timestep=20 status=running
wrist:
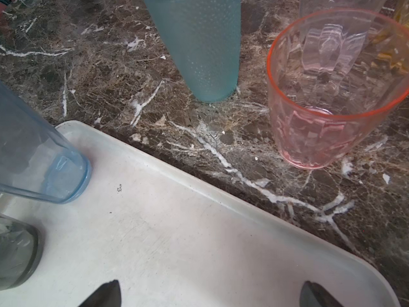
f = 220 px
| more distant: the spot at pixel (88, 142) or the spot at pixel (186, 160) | The spot at pixel (88, 142). |
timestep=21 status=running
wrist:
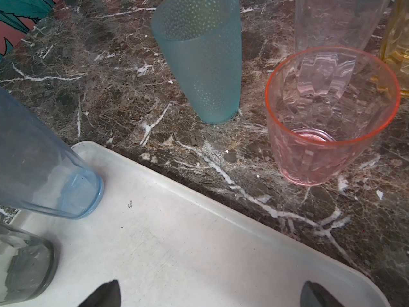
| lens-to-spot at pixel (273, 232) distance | 187mm. |
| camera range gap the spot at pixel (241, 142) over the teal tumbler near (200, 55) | 69mm. |
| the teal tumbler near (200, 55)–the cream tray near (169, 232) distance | 160mm. |
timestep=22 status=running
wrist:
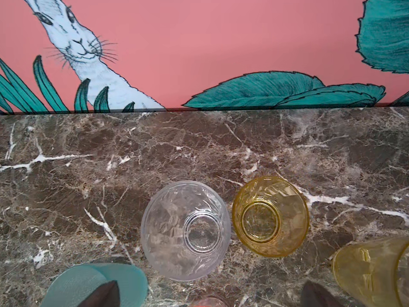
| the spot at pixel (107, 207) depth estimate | 354mm. |
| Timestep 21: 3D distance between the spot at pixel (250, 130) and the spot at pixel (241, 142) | 18mm. |
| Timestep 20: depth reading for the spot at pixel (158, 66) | 311mm. |
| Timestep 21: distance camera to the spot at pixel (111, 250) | 227mm. |
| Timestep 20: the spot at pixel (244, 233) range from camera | 184mm. |
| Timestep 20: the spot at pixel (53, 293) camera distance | 200mm. |
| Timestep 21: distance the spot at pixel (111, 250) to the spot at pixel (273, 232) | 169mm. |
